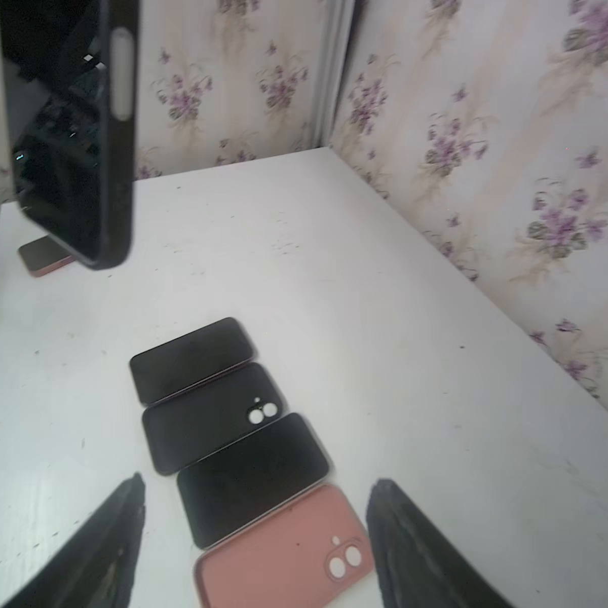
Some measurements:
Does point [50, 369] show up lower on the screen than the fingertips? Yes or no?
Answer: no
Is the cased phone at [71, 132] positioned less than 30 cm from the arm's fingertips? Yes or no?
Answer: yes
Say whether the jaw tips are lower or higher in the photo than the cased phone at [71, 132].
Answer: lower
